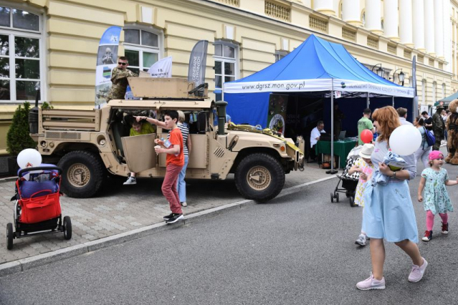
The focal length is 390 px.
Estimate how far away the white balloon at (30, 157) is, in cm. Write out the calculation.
Edges: (16, 158), (42, 158)
Physical span ≈ 33.6 cm
Apparent span = 42 - 16 = 26 px
Depth = focal length * physical span / apparent span = 390 * 33.6 / 26 = 504.0 cm
